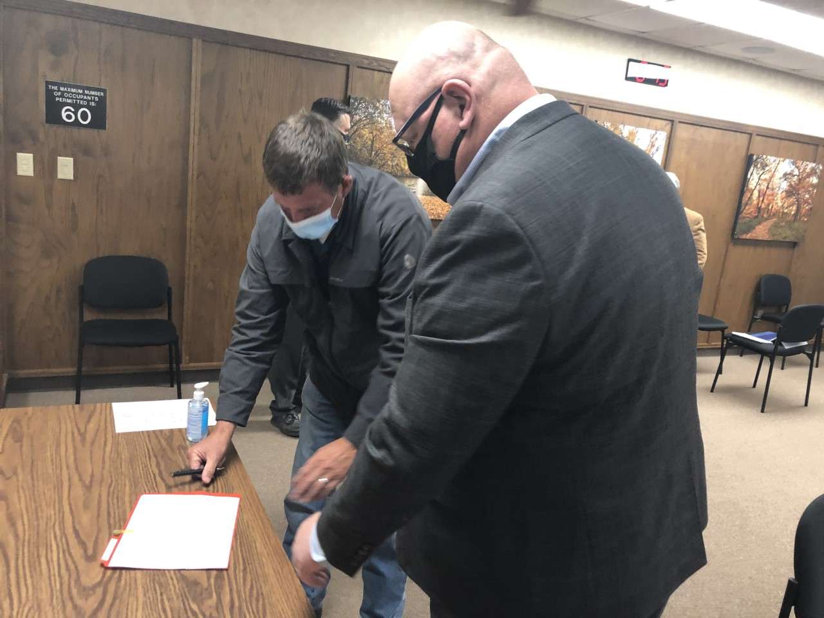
### camera to the white paper in folder located at (176,533) distance pls
I need it in metres.
1.57 m

### Give the depth of the black face mask located at (432,162) relative to the camera. I need it in metres.
1.47 m

